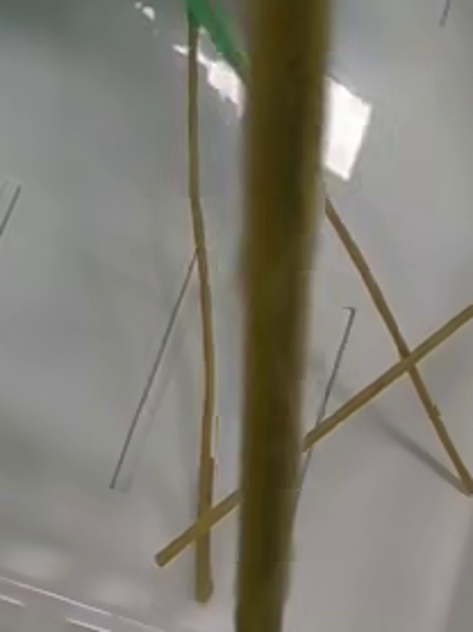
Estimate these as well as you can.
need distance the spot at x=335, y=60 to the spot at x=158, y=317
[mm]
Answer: 106 millimetres
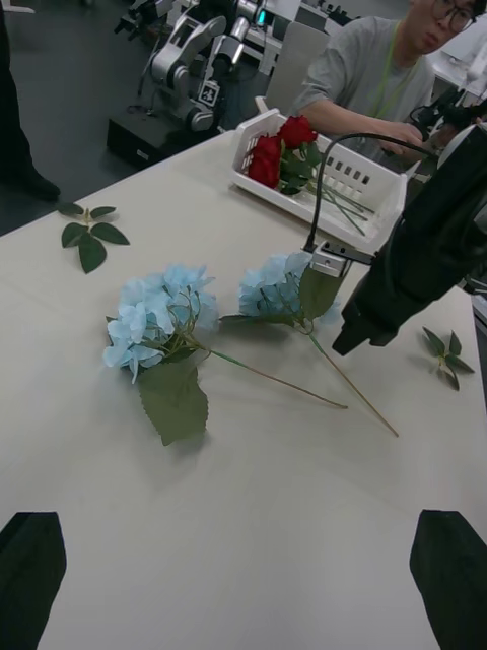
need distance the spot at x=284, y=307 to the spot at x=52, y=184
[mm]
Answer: 1762 millimetres
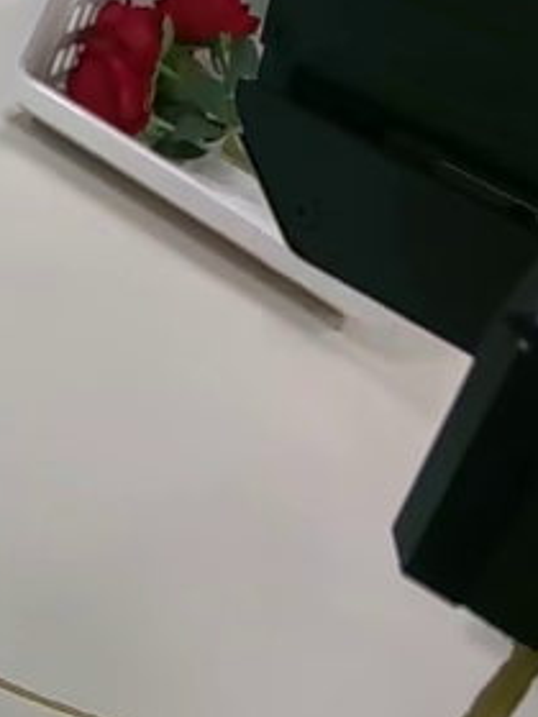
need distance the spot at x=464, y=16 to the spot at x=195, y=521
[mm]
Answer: 439 millimetres
